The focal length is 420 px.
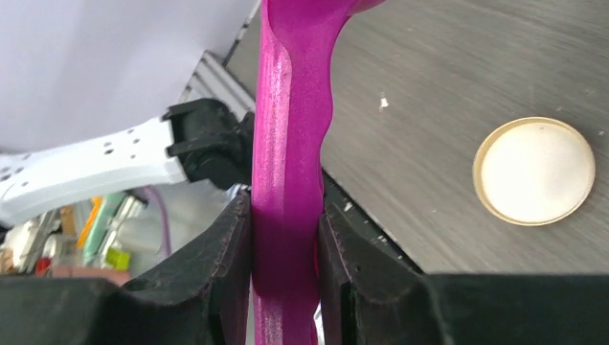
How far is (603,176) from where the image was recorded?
297 mm

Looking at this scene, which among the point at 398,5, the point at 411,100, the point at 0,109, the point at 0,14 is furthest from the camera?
the point at 0,109

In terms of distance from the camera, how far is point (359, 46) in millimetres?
486

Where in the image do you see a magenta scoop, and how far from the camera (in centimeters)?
[304, 38], 11.7 centimeters

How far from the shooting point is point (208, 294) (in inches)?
2.69

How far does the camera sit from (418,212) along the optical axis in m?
0.39

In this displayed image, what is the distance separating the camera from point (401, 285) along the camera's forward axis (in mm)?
74

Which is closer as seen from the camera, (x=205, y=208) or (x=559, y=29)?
(x=559, y=29)

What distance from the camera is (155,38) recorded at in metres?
0.67

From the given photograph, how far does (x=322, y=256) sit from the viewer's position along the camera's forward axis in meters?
0.11

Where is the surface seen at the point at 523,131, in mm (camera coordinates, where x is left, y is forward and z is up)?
(-177, 338, 33)

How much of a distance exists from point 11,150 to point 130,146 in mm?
384

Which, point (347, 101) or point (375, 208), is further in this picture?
point (347, 101)

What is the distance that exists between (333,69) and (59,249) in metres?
0.78

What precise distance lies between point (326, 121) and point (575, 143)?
0.27m

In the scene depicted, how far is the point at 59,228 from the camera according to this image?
1.14 meters

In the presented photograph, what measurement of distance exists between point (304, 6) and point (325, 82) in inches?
0.86

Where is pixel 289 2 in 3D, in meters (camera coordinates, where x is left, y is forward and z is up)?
(0.004, 0.112, 0.047)
